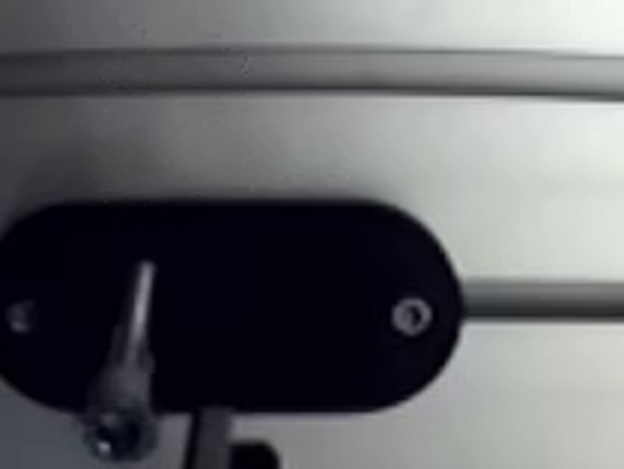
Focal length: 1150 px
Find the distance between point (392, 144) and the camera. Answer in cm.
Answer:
About 24.0cm.
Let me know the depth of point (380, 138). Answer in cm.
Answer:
About 24.0cm.
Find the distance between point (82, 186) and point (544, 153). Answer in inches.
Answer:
About 3.9in.
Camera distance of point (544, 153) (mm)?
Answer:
About 241mm.
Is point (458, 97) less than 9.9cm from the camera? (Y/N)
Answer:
N.
